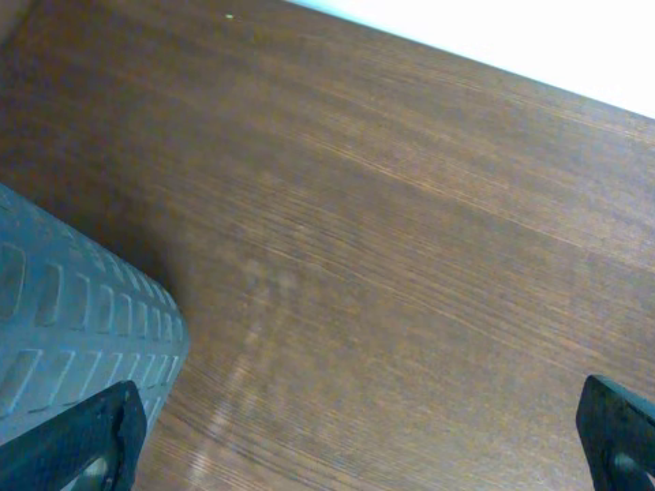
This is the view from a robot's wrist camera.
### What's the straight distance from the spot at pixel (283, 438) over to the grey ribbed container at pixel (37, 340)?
22.6 cm

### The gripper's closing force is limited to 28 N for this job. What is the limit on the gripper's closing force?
The closing force is limited to 28 N.

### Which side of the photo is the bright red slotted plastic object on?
The left, but it's bluish-grey, not red.

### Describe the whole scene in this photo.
A brown wood-grain surface fills most of the view, with a bright white area along the upper right. A bluish-grey plastic object with rows of slots stands at the left edge. Dark gripper fingers show at the lower left and lower right corners.

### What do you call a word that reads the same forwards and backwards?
A word that reads the same in both directions is called a palindrome.

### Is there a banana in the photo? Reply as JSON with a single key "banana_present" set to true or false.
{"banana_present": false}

